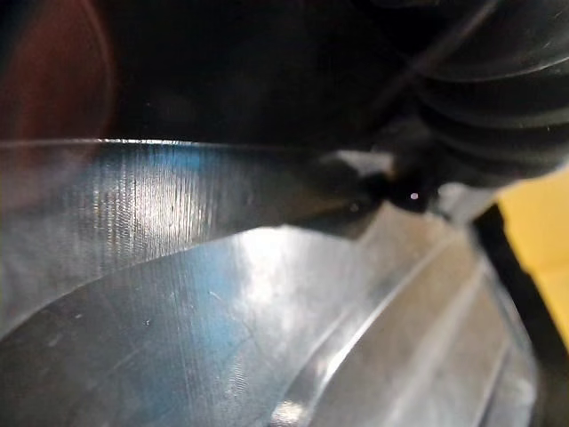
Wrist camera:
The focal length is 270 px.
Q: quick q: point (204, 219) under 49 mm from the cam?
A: no
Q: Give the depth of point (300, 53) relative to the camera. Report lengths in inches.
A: 2.5
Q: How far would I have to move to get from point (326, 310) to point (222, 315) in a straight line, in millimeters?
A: 40
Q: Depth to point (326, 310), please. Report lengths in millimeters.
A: 97
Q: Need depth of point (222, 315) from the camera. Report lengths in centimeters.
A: 7.3
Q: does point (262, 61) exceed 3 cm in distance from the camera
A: yes
